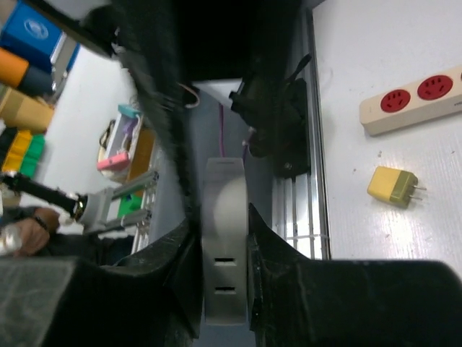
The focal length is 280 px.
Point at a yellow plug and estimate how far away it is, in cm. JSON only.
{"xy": [392, 186], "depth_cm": 34.5}
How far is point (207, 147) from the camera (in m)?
0.715
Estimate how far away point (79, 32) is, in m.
0.376
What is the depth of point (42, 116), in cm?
211.0
